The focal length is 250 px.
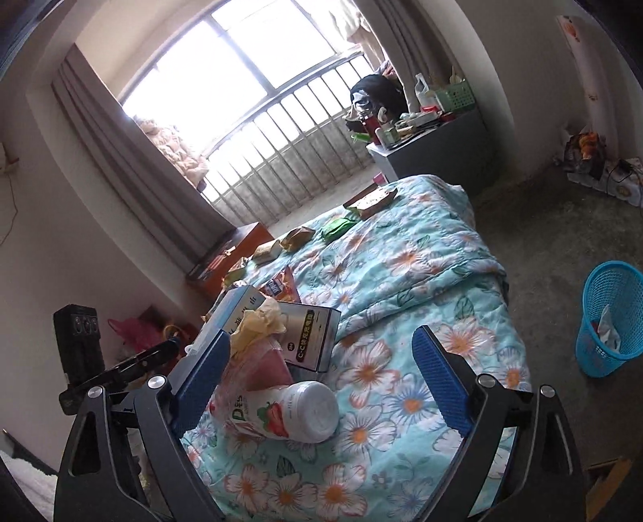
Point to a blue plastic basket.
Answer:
[611, 321]

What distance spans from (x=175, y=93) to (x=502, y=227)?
3.022 metres

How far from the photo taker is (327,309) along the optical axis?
0.301 meters

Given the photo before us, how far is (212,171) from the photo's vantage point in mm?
2299

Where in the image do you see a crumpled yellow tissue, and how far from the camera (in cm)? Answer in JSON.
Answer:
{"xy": [259, 325], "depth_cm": 25.1}

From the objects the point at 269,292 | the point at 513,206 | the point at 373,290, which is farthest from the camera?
the point at 513,206

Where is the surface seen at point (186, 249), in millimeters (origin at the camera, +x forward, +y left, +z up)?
(1514, 907, 110)

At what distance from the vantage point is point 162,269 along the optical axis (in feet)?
4.406

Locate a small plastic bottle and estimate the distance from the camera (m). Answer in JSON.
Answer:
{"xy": [289, 410], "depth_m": 0.194}

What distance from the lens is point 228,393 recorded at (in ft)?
0.778

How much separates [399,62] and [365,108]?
420 mm

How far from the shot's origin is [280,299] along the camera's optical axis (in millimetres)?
388

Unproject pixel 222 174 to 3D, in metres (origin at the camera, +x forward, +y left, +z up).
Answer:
(2.326, 1.012, 0.955)

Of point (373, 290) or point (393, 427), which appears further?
point (373, 290)

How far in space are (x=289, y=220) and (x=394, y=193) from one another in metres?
2.043

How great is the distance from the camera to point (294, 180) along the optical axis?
7.946 feet

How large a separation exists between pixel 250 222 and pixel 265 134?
100.2 cm

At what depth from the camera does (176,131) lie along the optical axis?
182.9 centimetres

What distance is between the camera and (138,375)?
0.171 m

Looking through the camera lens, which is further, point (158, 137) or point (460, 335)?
point (158, 137)
